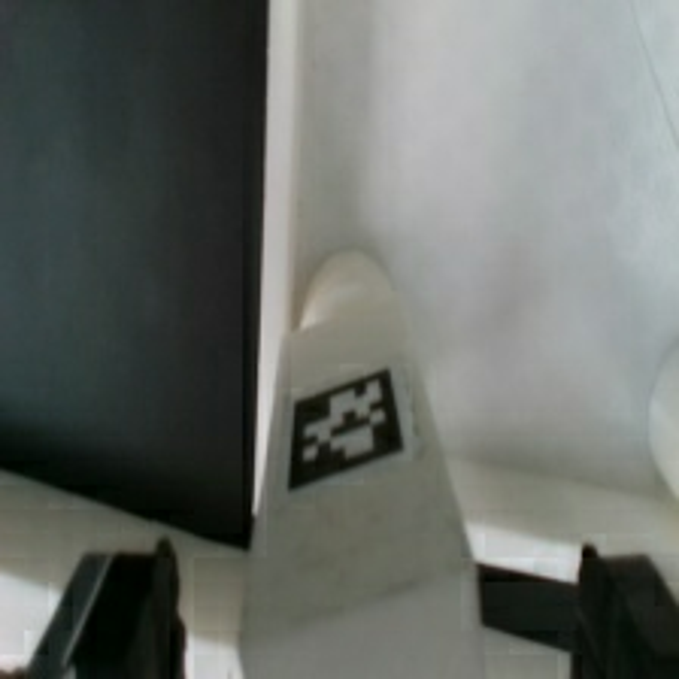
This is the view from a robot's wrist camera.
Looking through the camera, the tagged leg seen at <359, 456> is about 8 cm away.
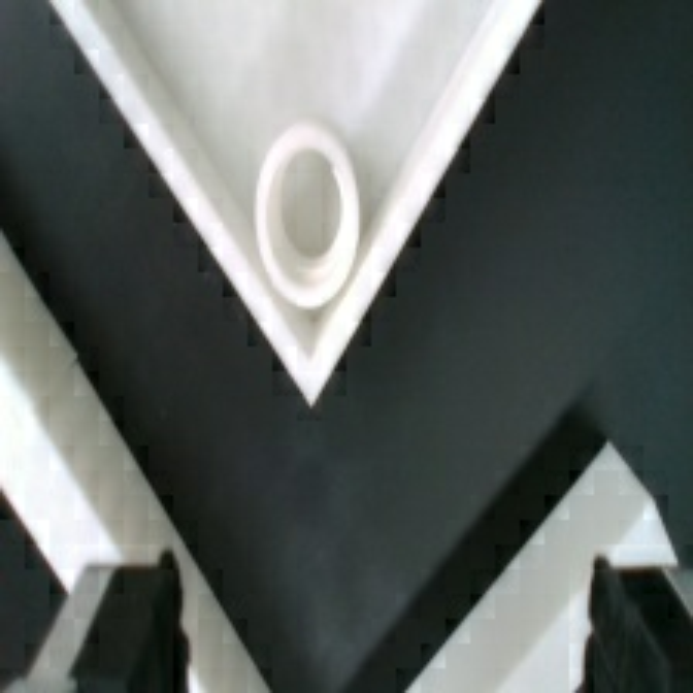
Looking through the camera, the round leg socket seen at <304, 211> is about 18 cm away.
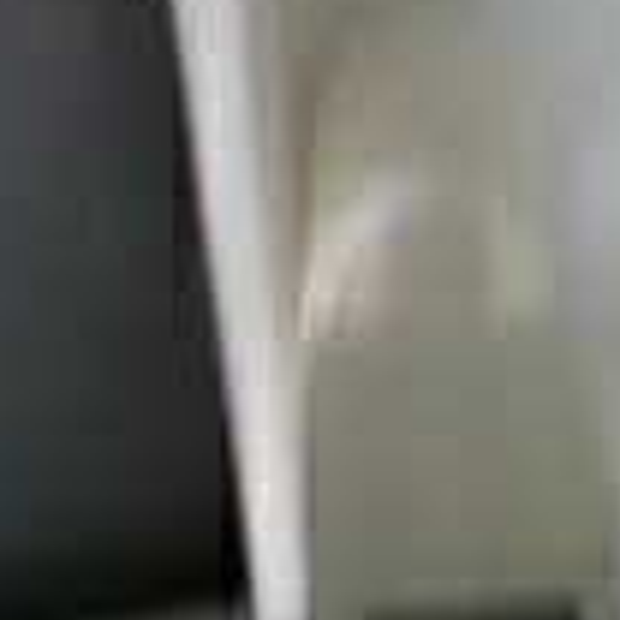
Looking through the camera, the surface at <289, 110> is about 14 cm away.
